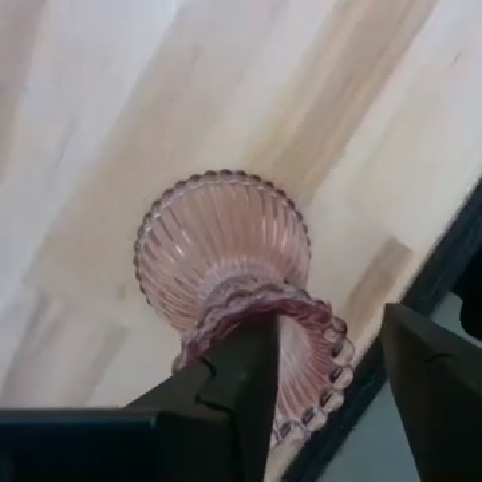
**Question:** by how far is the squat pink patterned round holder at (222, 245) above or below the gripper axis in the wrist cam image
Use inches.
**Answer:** up by 0.1 inches

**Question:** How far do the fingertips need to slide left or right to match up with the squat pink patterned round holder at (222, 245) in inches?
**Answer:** left by 1.4 inches

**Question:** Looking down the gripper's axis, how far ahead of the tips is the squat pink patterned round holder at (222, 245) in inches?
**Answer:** around 1.9 inches

